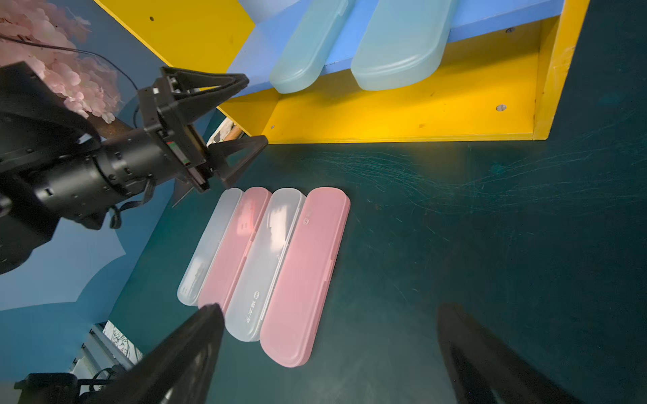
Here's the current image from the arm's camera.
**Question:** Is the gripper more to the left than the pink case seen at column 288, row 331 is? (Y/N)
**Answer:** N

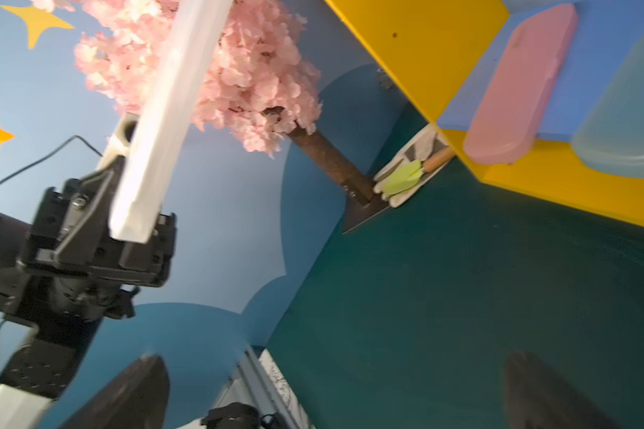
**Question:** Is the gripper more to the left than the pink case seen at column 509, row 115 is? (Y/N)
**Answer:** Y

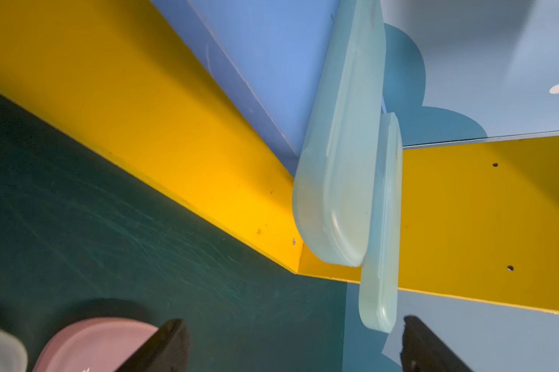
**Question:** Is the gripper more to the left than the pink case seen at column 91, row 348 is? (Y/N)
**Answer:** N

